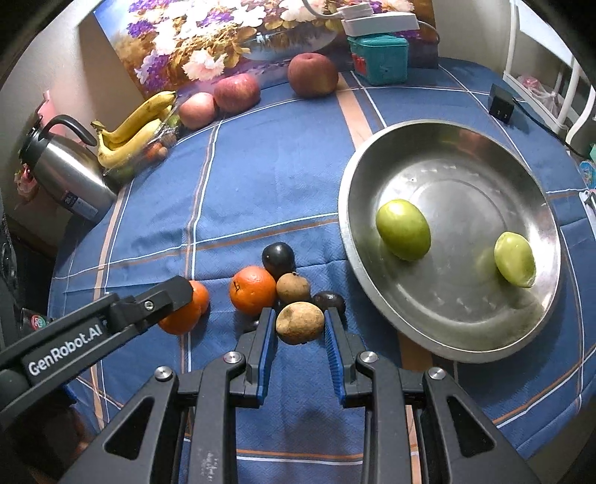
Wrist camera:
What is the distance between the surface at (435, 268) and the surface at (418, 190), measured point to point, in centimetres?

8.0 cm

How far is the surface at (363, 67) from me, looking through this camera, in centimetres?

25.7 cm

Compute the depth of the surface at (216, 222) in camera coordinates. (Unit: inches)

9.5 in

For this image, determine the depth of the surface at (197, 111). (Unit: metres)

0.303 m

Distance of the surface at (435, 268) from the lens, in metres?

0.166 m

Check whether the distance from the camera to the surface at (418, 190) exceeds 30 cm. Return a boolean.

false

